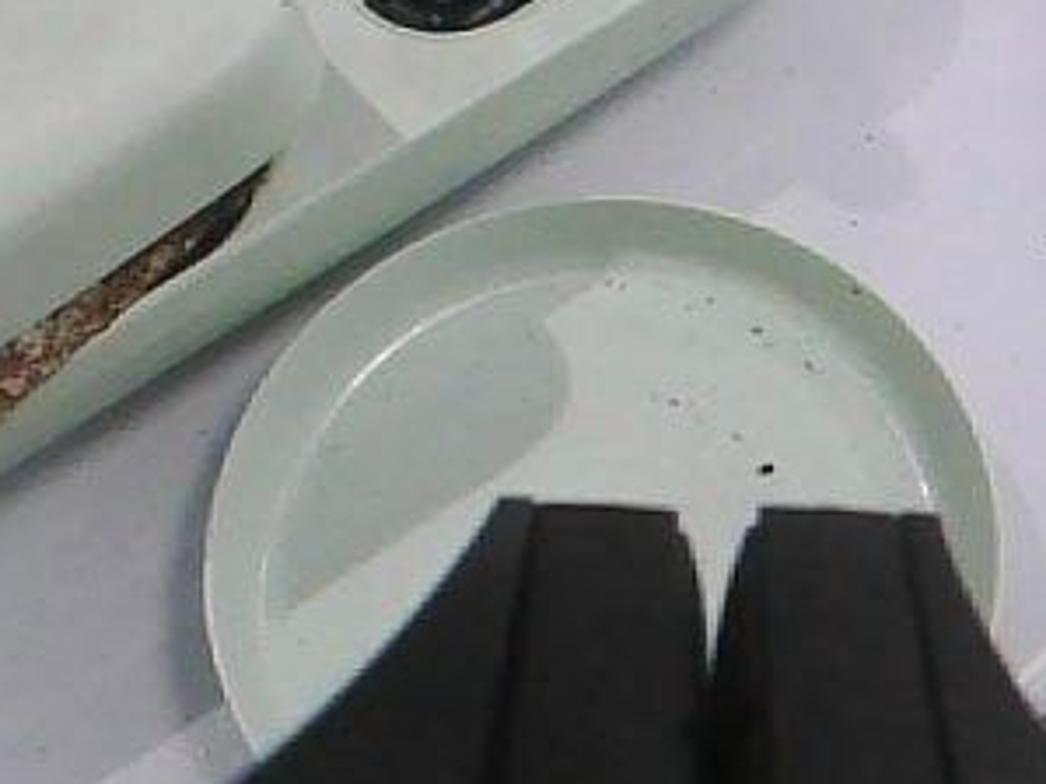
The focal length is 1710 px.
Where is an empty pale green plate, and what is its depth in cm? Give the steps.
Pixel: (582, 390)
Endpoints: (207, 519), (936, 362)
Size in pixels = sqrt((936 - 207)^2 + (519 - 362)^2) = 746 px
Physical size ≈ 18.1 cm
Depth = focal length * physical size / size in pixels = 1710 * 18.1 / 746 = 41.5 cm
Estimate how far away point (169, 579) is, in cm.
41.1
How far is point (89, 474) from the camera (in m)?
0.425
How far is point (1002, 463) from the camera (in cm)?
44.0
